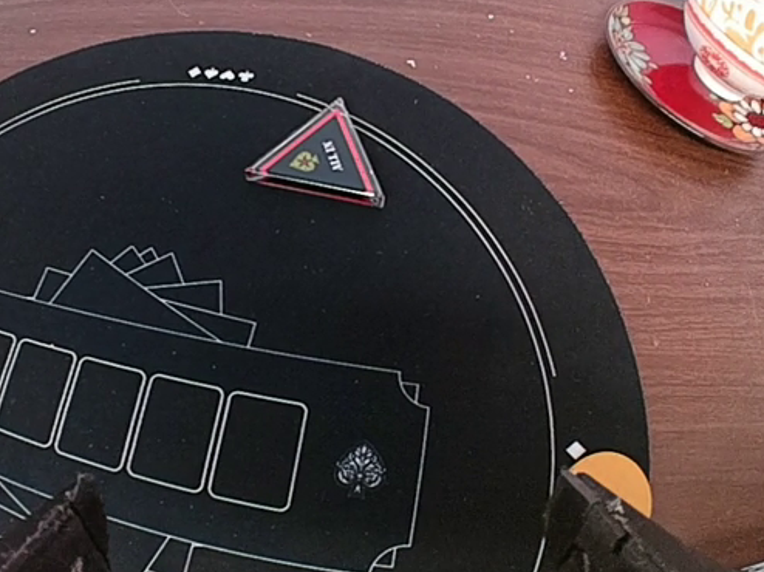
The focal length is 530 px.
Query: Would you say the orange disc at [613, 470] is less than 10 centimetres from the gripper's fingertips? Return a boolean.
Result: False
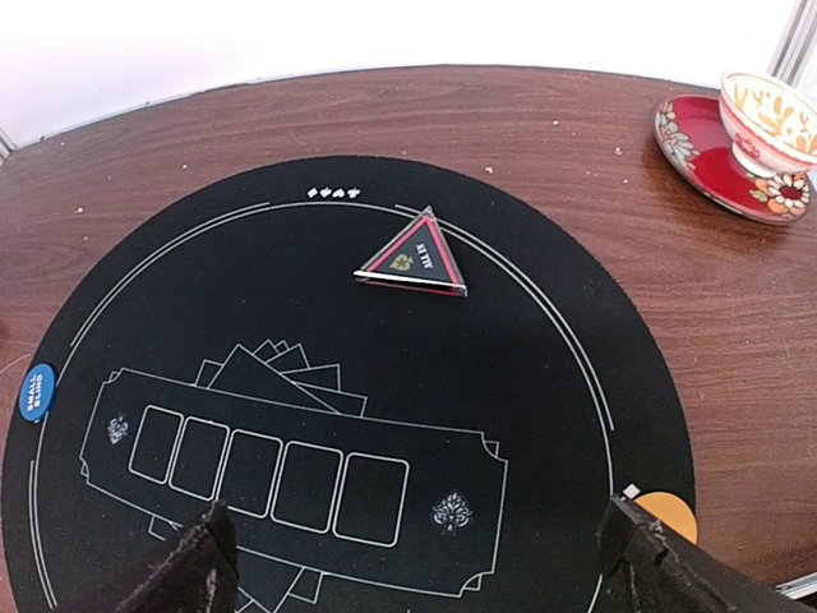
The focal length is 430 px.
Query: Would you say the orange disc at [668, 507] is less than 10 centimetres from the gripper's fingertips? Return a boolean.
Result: False
